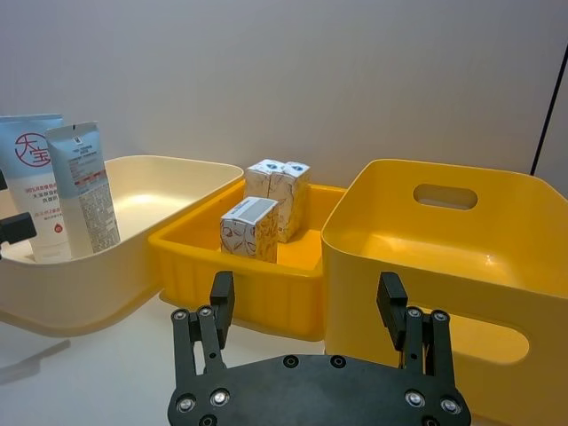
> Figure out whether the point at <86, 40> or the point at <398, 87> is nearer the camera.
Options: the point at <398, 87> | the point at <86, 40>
the point at <398, 87>
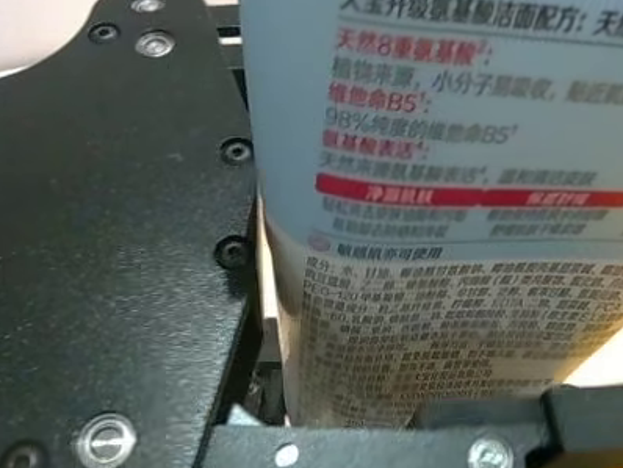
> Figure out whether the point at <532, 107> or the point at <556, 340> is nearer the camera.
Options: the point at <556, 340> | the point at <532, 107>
the point at <532, 107>
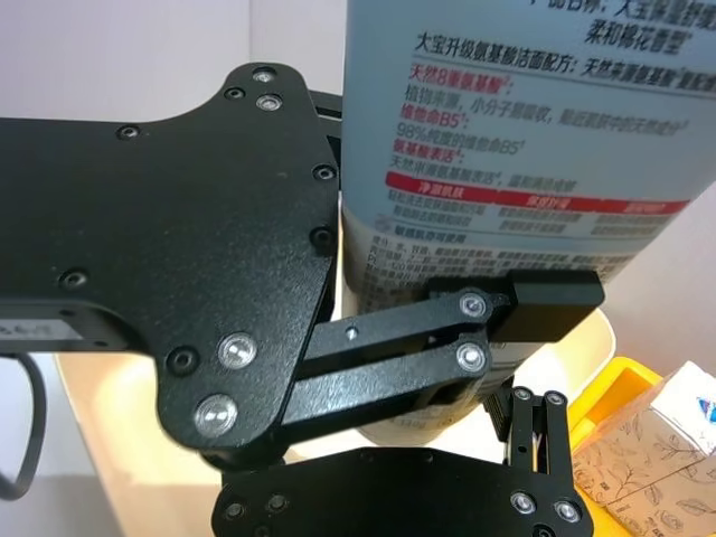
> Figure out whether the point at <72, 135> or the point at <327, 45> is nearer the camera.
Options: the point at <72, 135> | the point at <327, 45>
the point at <72, 135>
